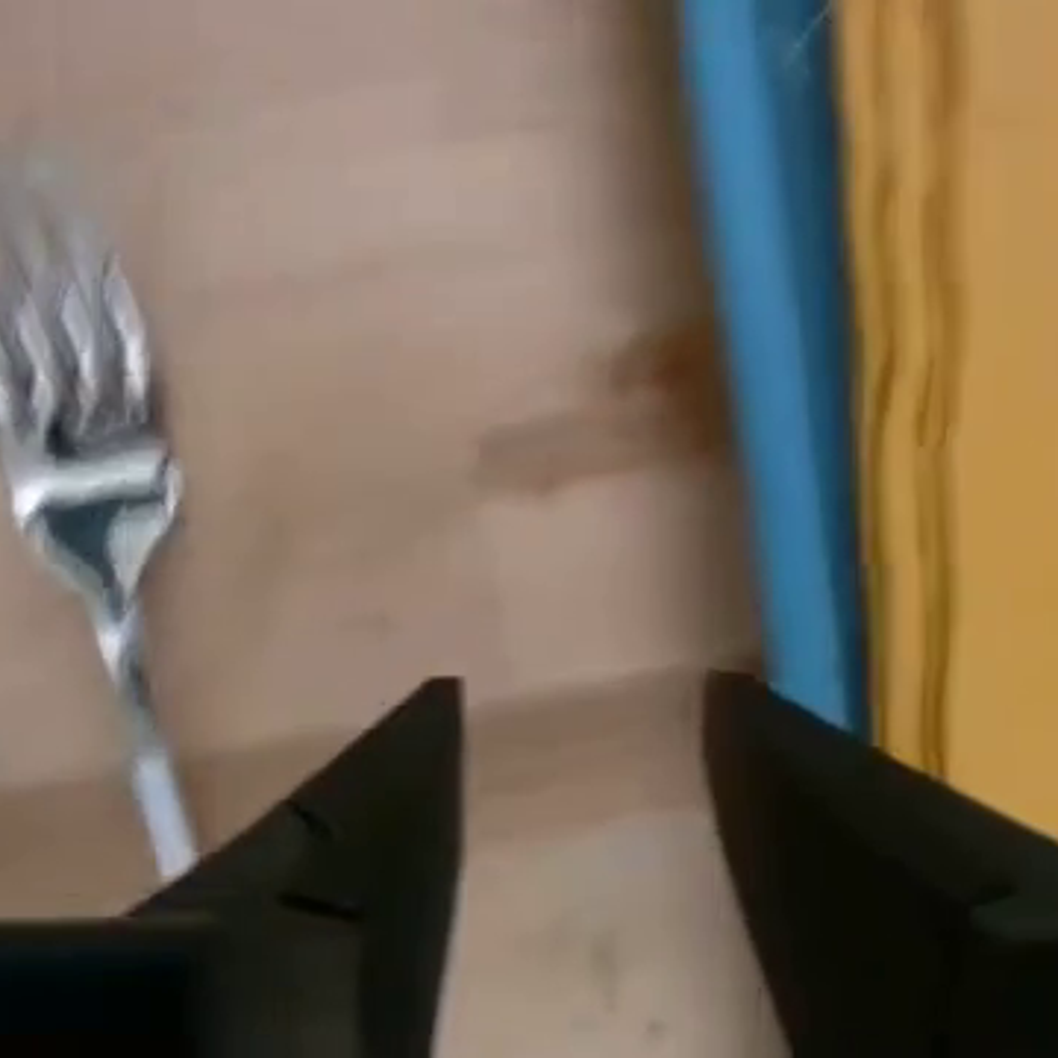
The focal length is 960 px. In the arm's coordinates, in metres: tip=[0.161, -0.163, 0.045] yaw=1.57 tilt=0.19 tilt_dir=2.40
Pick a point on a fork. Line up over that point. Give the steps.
Fork: at (89, 486)
Spot straight below the gripper: (512, 596)
Offset right in the image ≈ -0.065 m
Offset up in the image ≈ 0.020 m
Image right, in the arm's axes = (cos(yaw), sin(yaw)) = (cos(1.57), sin(1.57)) = (0.001, 1.000)
Image up, in the arm's axes = (-sin(yaw), cos(yaw)) = (-1.000, 0.001)
Move = offset right · image right + offset up · image up = -0.065 · (0.001, 1.000) + 0.020 · (-1.000, 0.001) = (-0.020, -0.065) m
Target = tip + move = (0.161, -0.163) + (-0.020, -0.065) = (0.141, -0.228) m
Length of the move = √((-0.020)² + (-0.065)²) = 0.068 m
Lined up already (within 0.02 m)? 0.068 ≥ 0.02, so no
